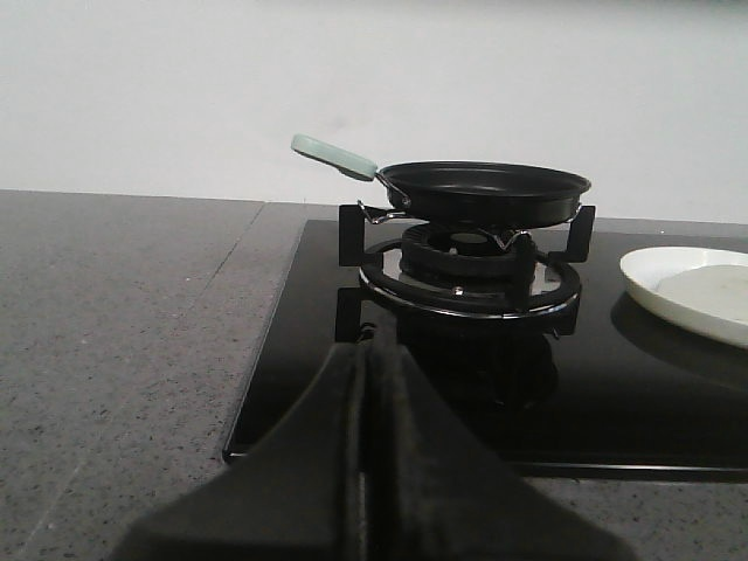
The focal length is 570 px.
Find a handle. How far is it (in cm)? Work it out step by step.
Pixel: (352, 164)
Endpoints: (292, 139), (375, 175)
Apparent size = √((375 − 292)² + (175 − 139)²) = 90 px
Actual size ≈ 5.9 cm
Distance from the camera = focal length × actual size / apparent size = 570 × 5.9 / 90 = 37.4 cm
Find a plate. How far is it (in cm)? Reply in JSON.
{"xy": [705, 318], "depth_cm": 37.7}
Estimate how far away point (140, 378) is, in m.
0.31
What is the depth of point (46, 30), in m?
0.65
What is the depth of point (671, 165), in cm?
72.7
